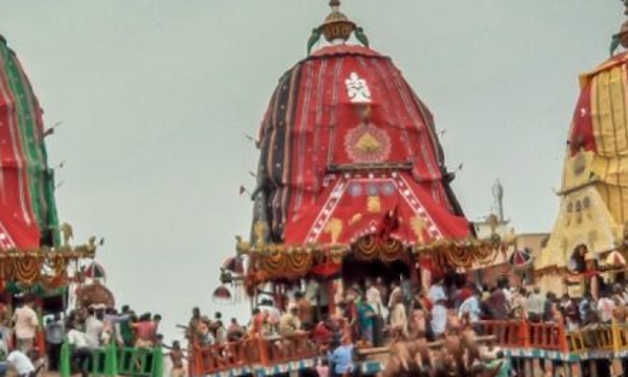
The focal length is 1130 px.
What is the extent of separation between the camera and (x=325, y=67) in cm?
3354

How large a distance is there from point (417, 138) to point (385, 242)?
13.5ft

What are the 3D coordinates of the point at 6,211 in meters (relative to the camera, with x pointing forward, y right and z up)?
(27.47, -7.41, -0.54)

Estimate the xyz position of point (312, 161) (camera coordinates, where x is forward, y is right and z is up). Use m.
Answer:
(31.68, -0.04, 0.76)

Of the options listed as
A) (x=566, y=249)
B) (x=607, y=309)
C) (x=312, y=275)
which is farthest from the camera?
(x=566, y=249)

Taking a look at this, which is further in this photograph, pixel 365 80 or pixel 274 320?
pixel 365 80

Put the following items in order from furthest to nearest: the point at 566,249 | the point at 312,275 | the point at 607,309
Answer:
the point at 566,249 > the point at 312,275 > the point at 607,309

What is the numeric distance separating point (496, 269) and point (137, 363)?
24268 millimetres

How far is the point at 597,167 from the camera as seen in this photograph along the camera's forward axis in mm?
36616

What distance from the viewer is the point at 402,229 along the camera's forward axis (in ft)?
98.8

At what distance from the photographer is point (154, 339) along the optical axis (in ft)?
78.9

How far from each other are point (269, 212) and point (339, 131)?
3.20 metres

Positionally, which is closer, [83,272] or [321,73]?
[83,272]

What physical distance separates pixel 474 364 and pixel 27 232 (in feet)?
39.8

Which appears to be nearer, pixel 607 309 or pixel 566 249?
pixel 607 309

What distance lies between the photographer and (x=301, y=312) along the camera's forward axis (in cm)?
2614

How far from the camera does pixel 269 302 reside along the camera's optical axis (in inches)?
1181

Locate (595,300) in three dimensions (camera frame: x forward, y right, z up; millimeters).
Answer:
(29897, 7436, -2962)

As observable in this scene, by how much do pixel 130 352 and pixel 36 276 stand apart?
4475 mm

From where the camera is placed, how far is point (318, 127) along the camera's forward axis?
3218cm

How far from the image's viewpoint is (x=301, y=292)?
3022 cm

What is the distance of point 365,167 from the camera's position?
3104cm

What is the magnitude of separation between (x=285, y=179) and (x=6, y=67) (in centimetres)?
814
